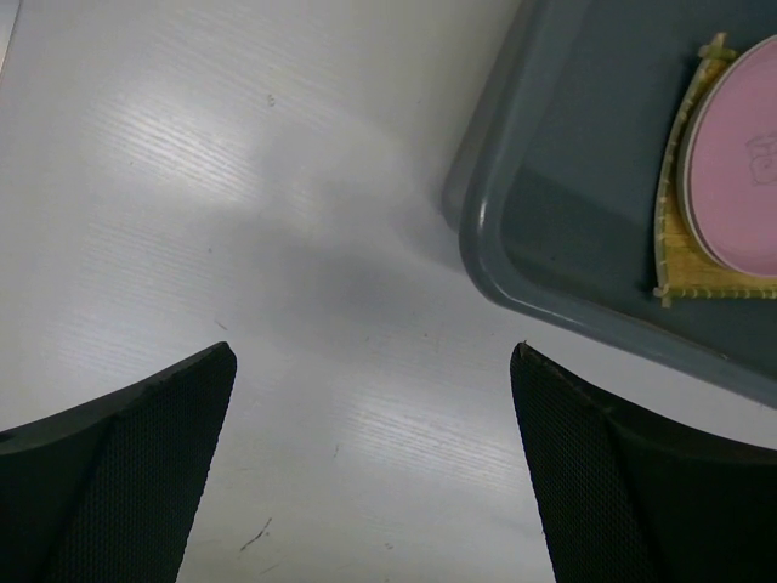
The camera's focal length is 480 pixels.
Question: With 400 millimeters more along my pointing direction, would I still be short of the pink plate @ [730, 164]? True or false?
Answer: false

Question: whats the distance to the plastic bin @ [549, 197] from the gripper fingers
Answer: 304 millimeters

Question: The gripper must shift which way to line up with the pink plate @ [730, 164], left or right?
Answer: right

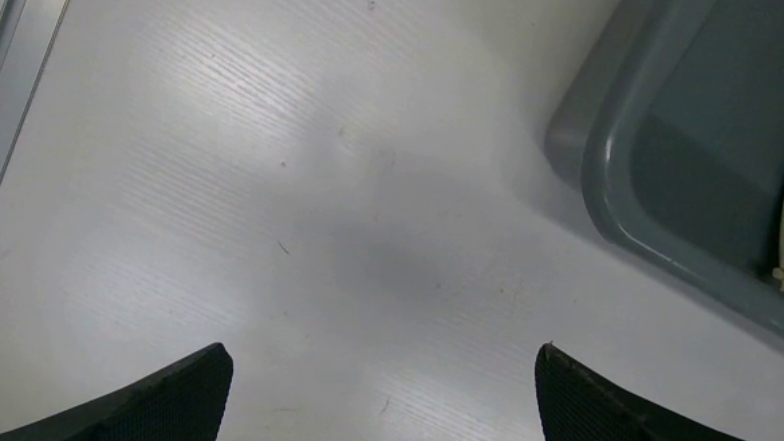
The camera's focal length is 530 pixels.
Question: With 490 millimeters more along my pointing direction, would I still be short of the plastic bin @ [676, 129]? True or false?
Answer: false

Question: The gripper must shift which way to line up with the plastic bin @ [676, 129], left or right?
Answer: right

